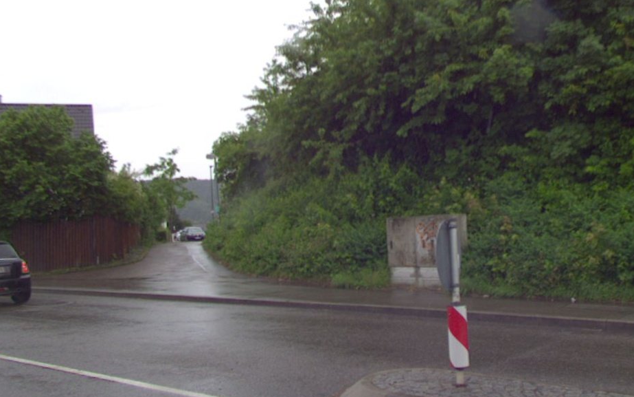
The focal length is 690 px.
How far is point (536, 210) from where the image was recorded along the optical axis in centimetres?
1426

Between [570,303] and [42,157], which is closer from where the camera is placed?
[570,303]

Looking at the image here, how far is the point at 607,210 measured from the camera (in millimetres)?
14287

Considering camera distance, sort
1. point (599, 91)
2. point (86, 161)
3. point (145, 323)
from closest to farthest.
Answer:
point (145, 323), point (599, 91), point (86, 161)

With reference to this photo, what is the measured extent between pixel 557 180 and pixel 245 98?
46.6 feet

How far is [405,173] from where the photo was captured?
18.2m

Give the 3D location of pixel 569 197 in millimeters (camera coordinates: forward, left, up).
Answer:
(13979, -5235, 15)

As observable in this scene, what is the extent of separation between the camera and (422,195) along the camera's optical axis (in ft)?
56.9

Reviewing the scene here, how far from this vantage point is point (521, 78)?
1548 centimetres

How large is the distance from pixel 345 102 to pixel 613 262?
7560 mm

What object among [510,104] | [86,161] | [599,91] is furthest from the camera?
[86,161]

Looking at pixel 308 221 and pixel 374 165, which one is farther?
pixel 308 221

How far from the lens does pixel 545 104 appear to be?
16.1 m

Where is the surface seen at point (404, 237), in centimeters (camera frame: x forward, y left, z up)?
(1545, -201, -87)

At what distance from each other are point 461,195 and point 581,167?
2.80m

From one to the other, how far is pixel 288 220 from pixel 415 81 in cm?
619

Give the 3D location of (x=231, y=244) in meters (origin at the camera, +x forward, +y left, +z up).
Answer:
(22.58, 2.77, -1.48)

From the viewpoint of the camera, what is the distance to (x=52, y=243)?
23318 mm

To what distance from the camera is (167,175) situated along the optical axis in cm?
4804

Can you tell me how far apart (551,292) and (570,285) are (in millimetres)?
364

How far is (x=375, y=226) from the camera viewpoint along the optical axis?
675 inches

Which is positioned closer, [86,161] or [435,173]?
[435,173]

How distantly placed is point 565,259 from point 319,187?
7.91 meters
